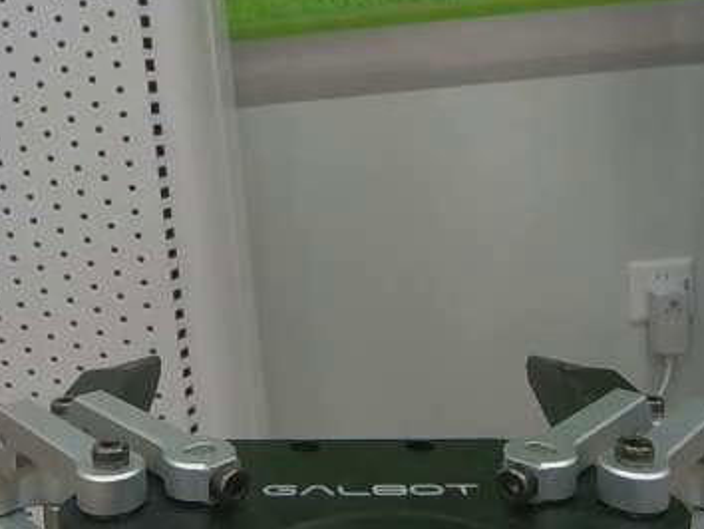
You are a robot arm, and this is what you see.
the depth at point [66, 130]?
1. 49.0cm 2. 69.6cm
1
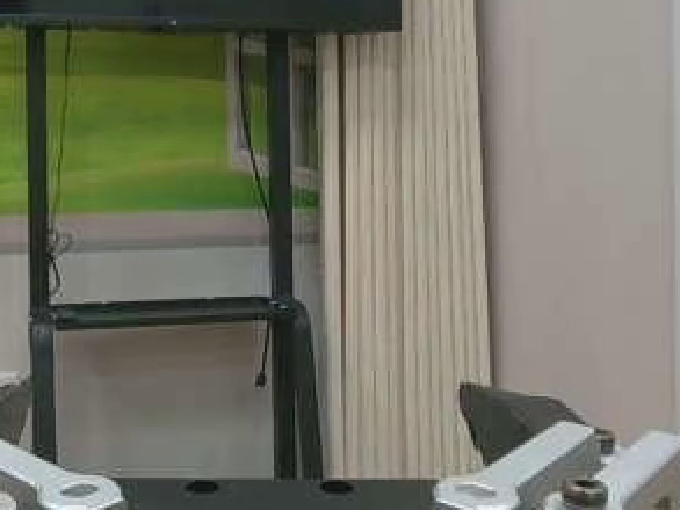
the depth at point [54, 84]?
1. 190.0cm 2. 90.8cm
1
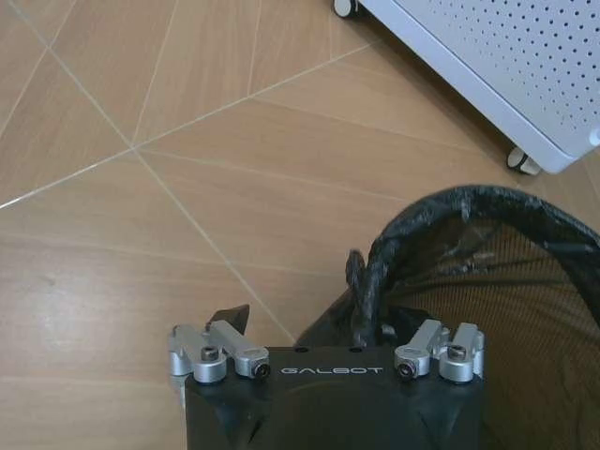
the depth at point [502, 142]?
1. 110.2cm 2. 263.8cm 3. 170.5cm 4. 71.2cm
4
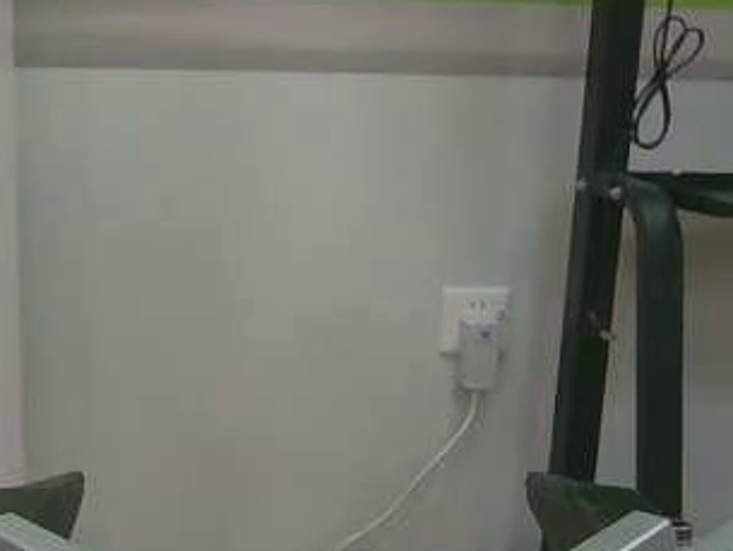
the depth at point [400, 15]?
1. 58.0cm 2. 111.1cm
2
